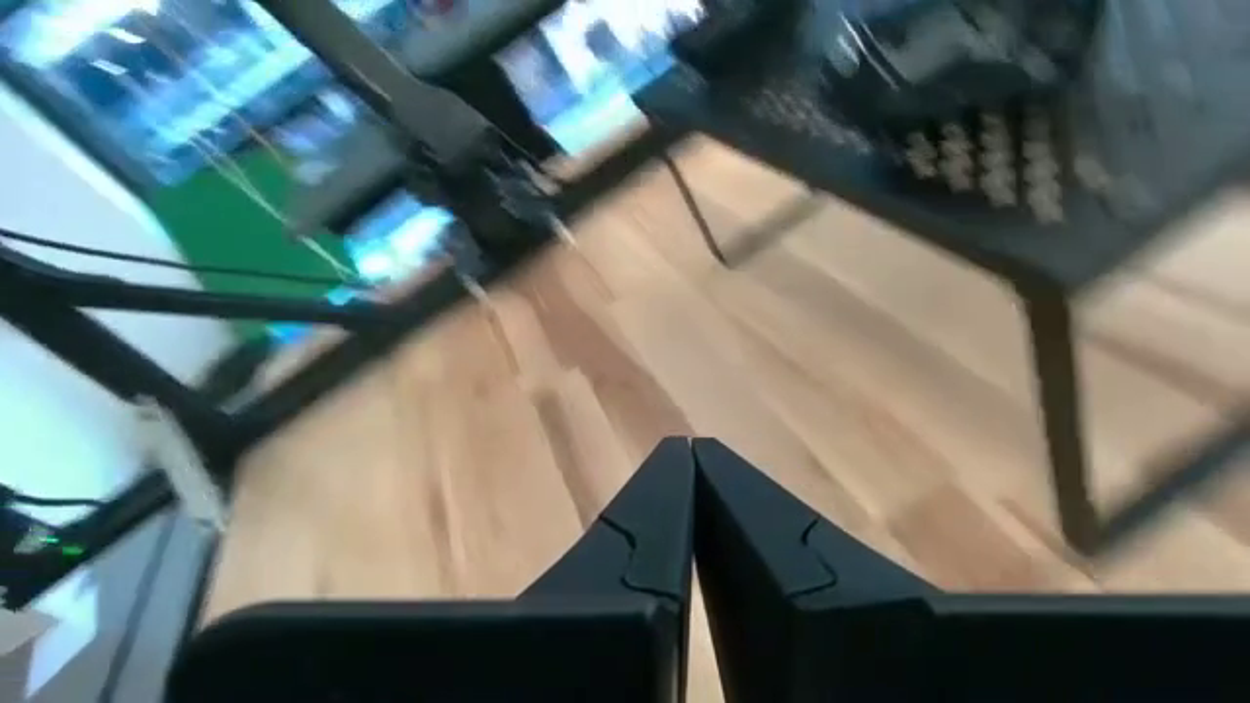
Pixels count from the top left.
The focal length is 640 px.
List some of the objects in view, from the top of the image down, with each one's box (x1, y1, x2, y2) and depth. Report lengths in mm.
- black metal stand: [637, 0, 1250, 553], 170 mm
- black metal frame: [0, 129, 684, 607], 534 mm
- green board: [145, 146, 352, 340], 3013 mm
- black metal frame: [666, 156, 1250, 555], 163 mm
- black metal stand: [0, 244, 395, 607], 535 mm

